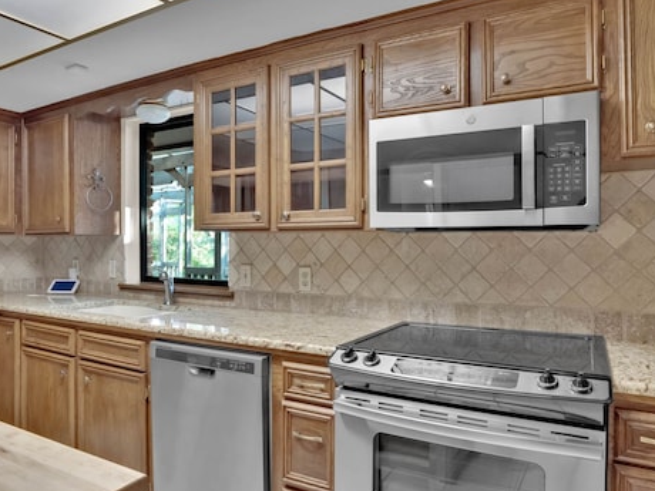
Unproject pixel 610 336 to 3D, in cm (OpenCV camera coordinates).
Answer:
(106, 34, 183)

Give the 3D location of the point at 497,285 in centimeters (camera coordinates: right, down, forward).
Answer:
(71, 17, 203)

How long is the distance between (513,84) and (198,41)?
135 cm

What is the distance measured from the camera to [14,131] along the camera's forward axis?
3412 mm

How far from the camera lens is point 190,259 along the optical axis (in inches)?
124

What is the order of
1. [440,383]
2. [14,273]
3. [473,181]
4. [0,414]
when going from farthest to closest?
[14,273] → [0,414] → [473,181] → [440,383]

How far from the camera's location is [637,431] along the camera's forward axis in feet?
4.21

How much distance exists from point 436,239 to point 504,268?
1.02 feet

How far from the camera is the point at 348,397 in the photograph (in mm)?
1621

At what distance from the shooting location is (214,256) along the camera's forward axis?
3.01m

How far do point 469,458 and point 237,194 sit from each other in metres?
1.51

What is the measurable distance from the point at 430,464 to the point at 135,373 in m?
1.39

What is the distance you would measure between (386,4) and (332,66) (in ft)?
1.11

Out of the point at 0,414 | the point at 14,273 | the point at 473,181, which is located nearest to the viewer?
the point at 473,181

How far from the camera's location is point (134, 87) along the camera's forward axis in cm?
273

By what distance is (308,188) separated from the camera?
2.14 m

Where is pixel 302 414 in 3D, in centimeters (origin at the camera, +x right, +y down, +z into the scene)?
(-9, 62, 178)

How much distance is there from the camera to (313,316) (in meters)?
2.39

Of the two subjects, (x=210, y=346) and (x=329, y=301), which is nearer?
(x=210, y=346)

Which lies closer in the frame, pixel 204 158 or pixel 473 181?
pixel 473 181

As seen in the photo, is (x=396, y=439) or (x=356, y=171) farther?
(x=356, y=171)

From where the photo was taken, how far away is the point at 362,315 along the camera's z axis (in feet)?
7.62

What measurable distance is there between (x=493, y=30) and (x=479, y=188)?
0.58 m
